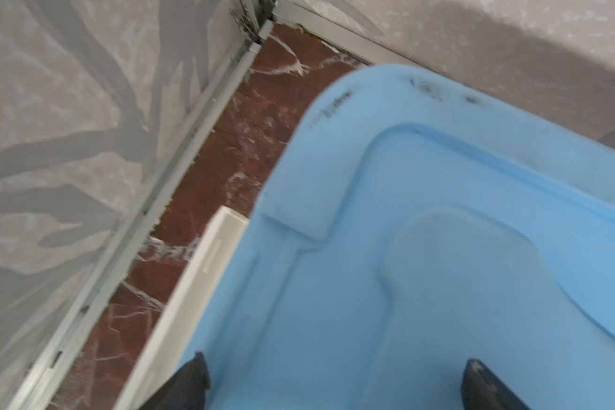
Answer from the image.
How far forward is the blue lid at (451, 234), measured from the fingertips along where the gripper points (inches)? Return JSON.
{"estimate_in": 1.0}
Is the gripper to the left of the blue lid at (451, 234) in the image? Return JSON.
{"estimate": true}
